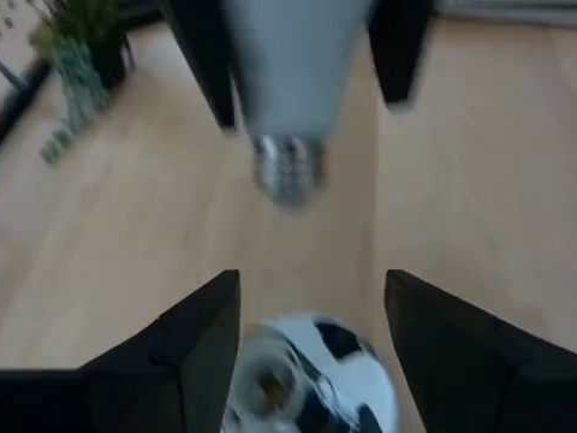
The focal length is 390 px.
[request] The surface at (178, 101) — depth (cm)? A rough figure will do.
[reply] 42
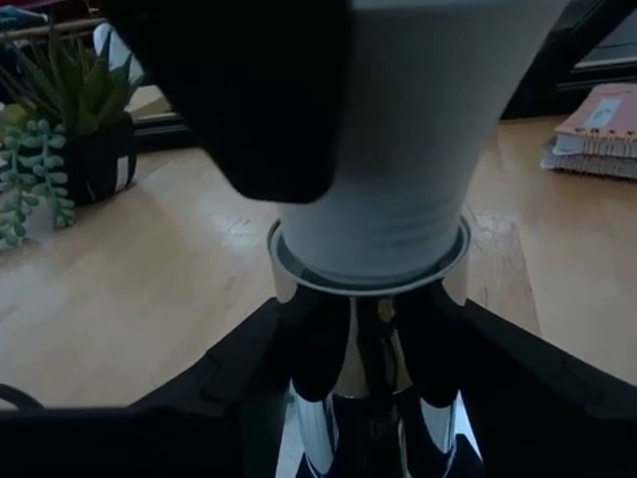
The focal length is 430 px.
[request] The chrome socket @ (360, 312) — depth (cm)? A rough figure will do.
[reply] 8
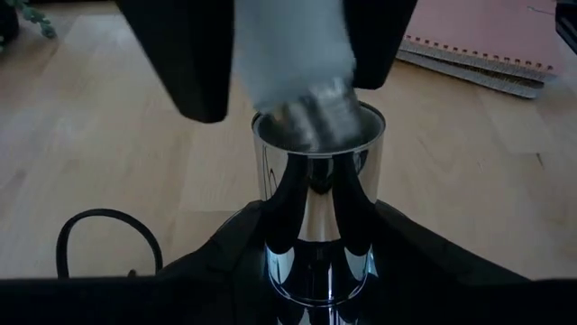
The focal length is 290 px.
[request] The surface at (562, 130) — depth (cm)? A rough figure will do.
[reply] 25
